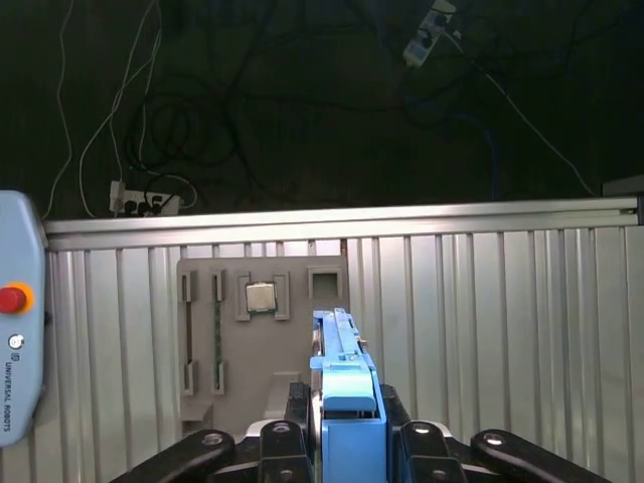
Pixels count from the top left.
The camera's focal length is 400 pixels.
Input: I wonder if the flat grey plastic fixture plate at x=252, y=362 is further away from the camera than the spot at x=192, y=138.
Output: No.
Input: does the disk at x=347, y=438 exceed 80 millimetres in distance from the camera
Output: Yes.
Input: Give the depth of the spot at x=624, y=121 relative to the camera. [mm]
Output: Around 1361 millimetres.
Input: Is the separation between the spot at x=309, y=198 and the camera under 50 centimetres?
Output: No.
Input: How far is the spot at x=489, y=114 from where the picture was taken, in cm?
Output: Around 133.9 centimetres.
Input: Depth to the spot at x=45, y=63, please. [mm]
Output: Around 1294 millimetres.
